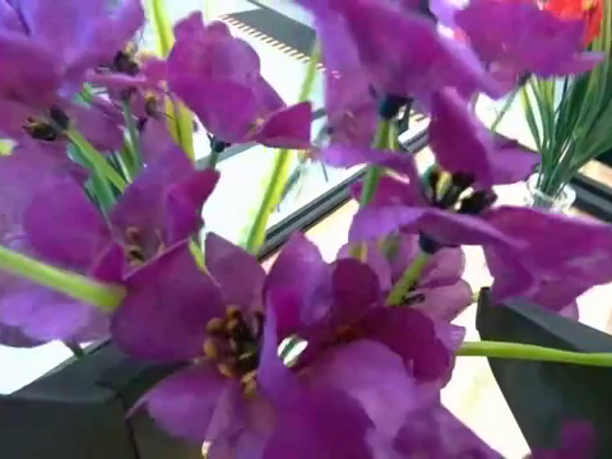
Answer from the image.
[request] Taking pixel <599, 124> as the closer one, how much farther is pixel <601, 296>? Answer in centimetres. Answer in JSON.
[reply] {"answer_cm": 14.9}
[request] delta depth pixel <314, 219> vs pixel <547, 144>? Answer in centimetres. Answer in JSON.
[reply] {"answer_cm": 12.6}
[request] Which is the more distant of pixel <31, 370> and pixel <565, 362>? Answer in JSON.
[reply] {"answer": "pixel <31, 370>"}
